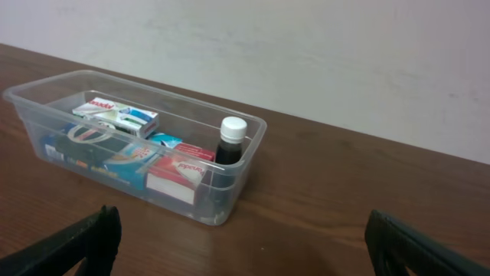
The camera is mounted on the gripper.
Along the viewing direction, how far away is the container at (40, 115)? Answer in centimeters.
Estimated at 30.2 cm.
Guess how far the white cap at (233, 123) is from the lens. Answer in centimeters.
I'd estimate 28.4 cm.
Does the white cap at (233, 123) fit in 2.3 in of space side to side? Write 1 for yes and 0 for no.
1
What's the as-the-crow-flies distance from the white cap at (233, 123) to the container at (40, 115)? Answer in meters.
It comes to 0.240 m.
